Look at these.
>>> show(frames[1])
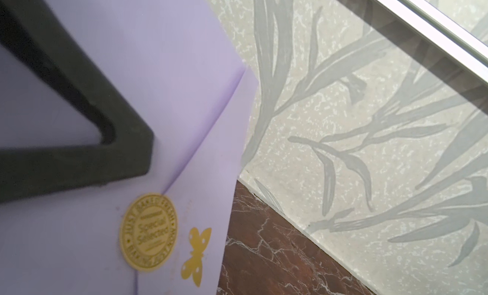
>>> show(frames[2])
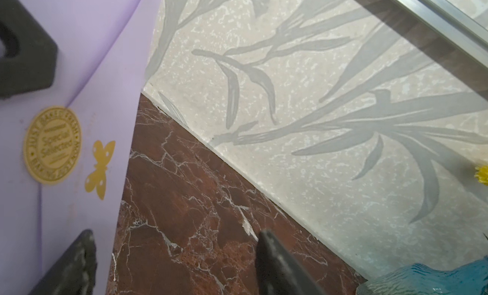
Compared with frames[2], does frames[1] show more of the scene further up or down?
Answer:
Up.
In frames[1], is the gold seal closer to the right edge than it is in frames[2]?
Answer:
Yes.
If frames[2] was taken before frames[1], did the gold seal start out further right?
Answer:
No.
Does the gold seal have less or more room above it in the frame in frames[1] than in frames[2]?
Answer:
More.
